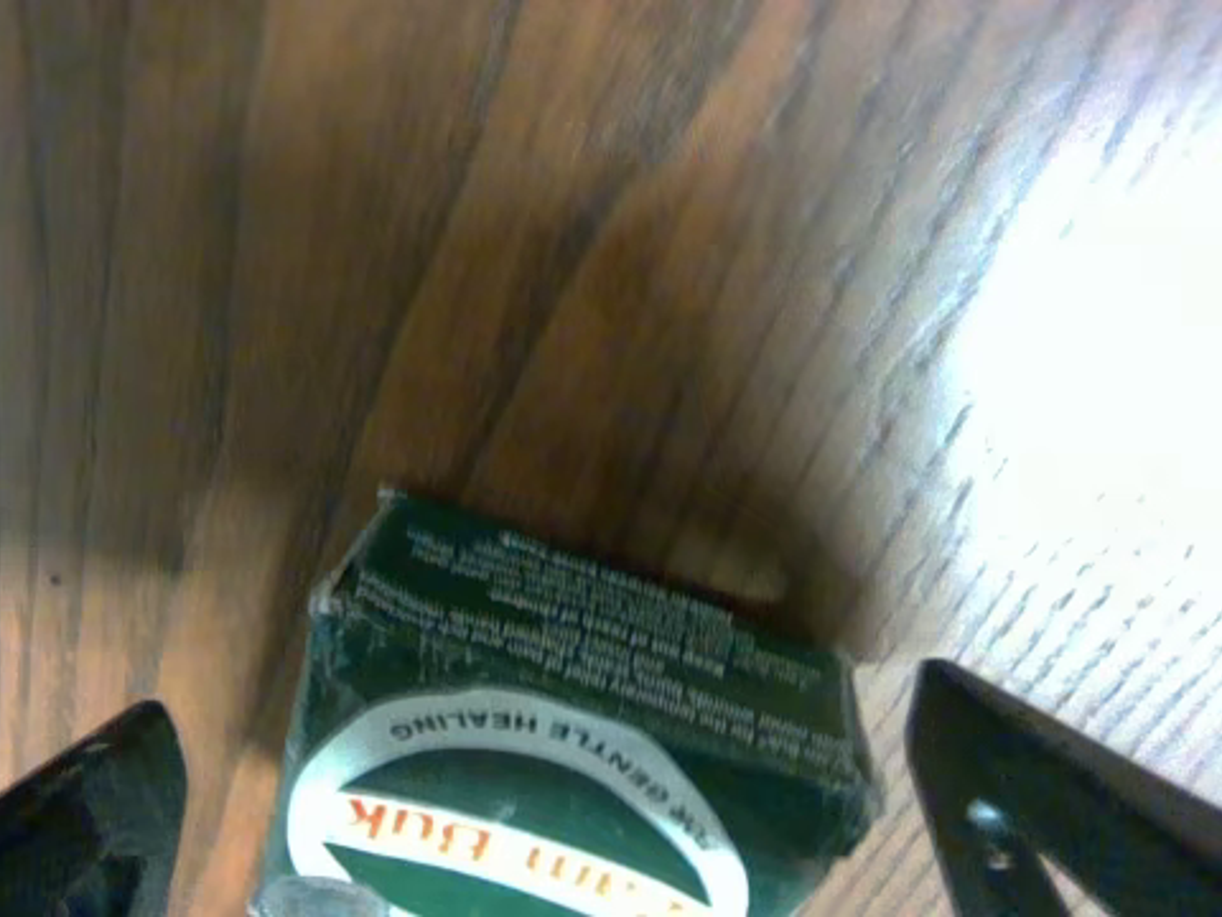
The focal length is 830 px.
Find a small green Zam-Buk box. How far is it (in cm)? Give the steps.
Position in the image: (576, 752)
Edges: (299, 695), (877, 804)
Apparent size = √((877 − 299)² + (804 − 695)²) = 588 px
Physical size ≈ 6.4 cm
Distance = focal length × physical size ÷ apparent size = 830 × 6.4 ÷ 588 = 9.0 cm
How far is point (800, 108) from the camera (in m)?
0.08
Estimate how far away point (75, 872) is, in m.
0.07
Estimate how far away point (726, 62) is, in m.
0.08
